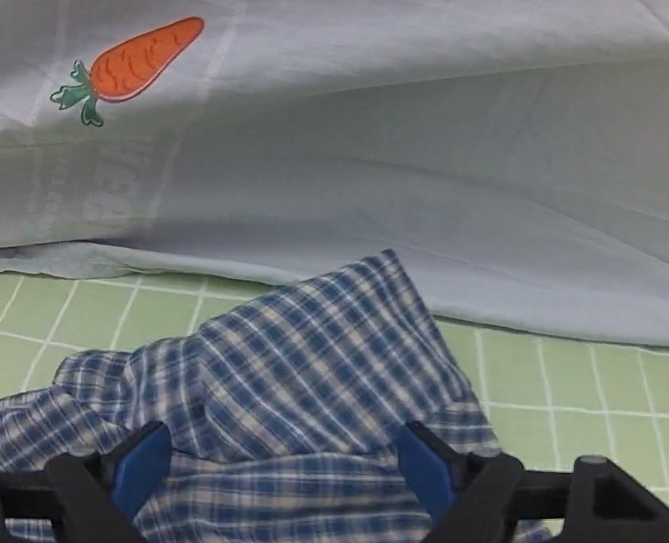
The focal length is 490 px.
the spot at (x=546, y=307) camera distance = 0.273 m
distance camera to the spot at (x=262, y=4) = 0.182 m
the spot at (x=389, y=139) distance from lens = 0.230 m
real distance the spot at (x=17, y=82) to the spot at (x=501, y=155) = 0.242 m
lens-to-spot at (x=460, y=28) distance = 0.184 m
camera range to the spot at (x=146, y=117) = 0.208 m
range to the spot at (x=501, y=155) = 0.235 m
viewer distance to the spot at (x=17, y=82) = 0.191 m
